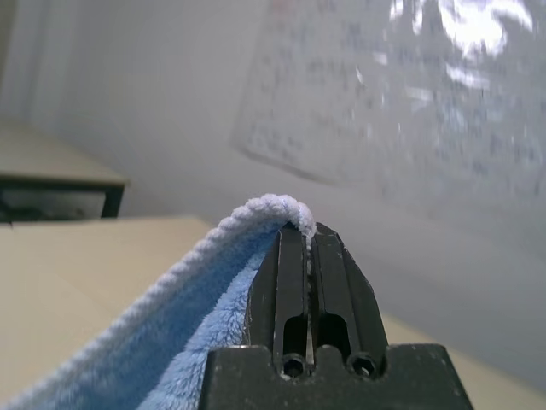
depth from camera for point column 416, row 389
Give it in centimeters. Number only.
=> 6.0
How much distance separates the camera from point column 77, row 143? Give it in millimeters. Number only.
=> 2096
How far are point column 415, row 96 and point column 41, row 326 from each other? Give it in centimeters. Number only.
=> 119.0
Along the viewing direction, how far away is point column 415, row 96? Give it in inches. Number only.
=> 44.7
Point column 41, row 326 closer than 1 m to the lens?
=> yes
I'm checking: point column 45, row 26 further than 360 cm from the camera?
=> no
